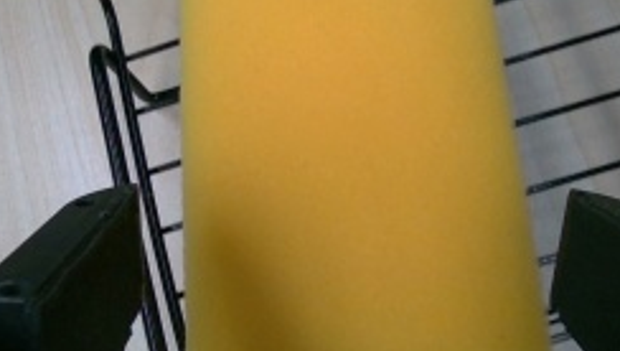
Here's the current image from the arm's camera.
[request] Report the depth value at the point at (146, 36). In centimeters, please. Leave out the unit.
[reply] 19.9
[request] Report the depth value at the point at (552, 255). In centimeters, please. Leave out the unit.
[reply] 17.6
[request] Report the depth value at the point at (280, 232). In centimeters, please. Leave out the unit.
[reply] 11.2
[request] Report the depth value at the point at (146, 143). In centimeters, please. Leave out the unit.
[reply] 19.0
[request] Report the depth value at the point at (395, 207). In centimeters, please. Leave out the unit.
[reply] 11.2
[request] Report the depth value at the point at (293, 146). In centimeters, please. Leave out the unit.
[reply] 11.6
